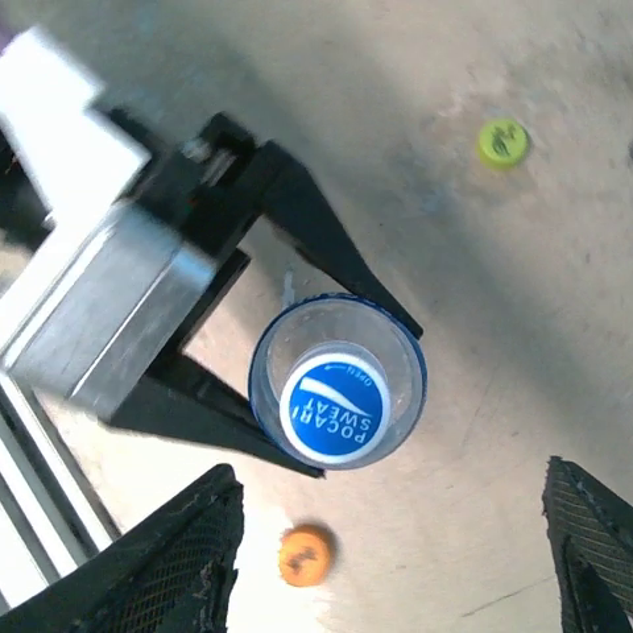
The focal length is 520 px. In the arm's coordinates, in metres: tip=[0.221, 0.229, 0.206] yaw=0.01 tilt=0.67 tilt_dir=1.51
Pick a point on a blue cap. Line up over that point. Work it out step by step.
Blue cap: at (334, 408)
Going straight down, the gripper lands at: (384, 463)
Gap right in the picture ≈ -0.013 m
Gap up in the picture ≈ 0.015 m
Picture right, in the arm's axes = (cos(yaw), sin(yaw)) = (cos(0.01), sin(0.01)) = (1.000, 0.010)
Picture up, in the arm's axes = (-sin(yaw), cos(yaw)) = (-0.010, 1.000)
Move = gap right · picture right + gap up · picture up = -0.013 · (1.000, 0.010) + 0.015 · (-0.010, 1.000) = (-0.013, 0.015) m
New position = tip + move = (0.221, 0.229) + (-0.013, 0.015) = (0.208, 0.244) m
Length of the move = √((-0.013)² + 0.015²) = 0.01985 m
Lined up before moving (within 0.02 m)? 0.01985 < 0.02, so yes
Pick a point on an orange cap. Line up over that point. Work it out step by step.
Orange cap: at (303, 555)
Going straight down, the gripper lands at: (384, 463)
Gap right in the picture ≈ -0.038 m
Gap up in the picture ≈ -0.062 m
Picture right, in the arm's axes = (cos(yaw), sin(yaw)) = (cos(0.01), sin(0.01)) = (1.000, 0.010)
Picture up, in the arm's axes = (-sin(yaw), cos(yaw)) = (-0.010, 1.000)
Move = gap right · picture right + gap up · picture up = -0.038 · (1.000, 0.010) + (-0.062) · (-0.010, 1.000) = (-0.037, -0.062) m
New position = tip + move = (0.221, 0.229) + (-0.037, -0.062) = (0.184, 0.167) m
Length of the move = √((-0.037)² + (-0.062)²) = 0.072 m
Lined up before moving (within 0.02 m)? 0.072 ≥ 0.02, so no
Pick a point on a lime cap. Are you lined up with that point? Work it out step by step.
Lime cap: at (503, 140)
Going straight down, the gripper lands at: (384, 463)
Gap right in the picture ≈ 0.078 m
Gap up in the picture ≈ 0.175 m
Picture right, in the arm's axes = (cos(yaw), sin(yaw)) = (cos(0.01), sin(0.01)) = (1.000, 0.010)
Picture up, in the arm's axes = (-sin(yaw), cos(yaw)) = (-0.010, 1.000)
Move = gap right · picture right + gap up · picture up = 0.078 · (1.000, 0.010) + 0.175 · (-0.010, 1.000) = (0.076, 0.176) m
New position = tip + move = (0.221, 0.229) + (0.076, 0.176) = (0.297, 0.405) m
Length of the move = √(0.076² + 0.176²) = 0.192 m
Lined up (within 0.02 m)? 0.192 ≥ 0.02, so no
